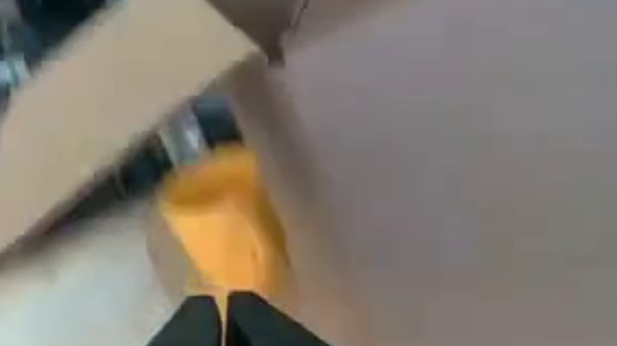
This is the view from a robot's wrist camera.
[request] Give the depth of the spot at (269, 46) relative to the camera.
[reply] 9.2 inches, roughly.
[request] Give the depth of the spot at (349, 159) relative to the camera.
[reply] 10.0 inches, roughly.
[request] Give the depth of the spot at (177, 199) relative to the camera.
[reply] 22.4 inches, roughly.
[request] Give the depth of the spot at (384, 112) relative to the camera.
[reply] 9.8 inches, roughly.
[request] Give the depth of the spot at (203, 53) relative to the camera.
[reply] 10.7 inches, roughly.
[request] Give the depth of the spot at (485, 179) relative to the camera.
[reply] 10.5 inches, roughly.
